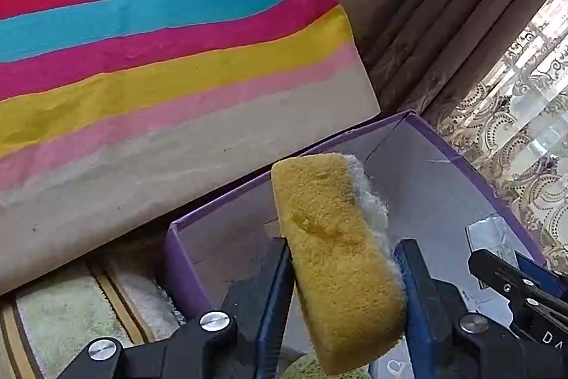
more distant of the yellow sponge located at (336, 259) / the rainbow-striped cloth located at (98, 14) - the rainbow-striped cloth
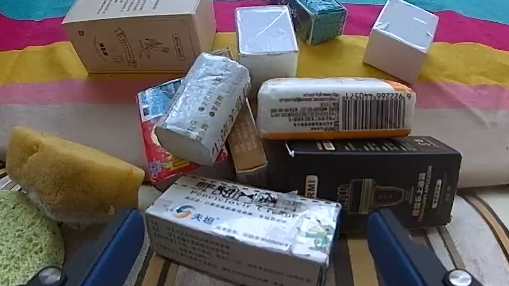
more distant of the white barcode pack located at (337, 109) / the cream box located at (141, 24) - the cream box
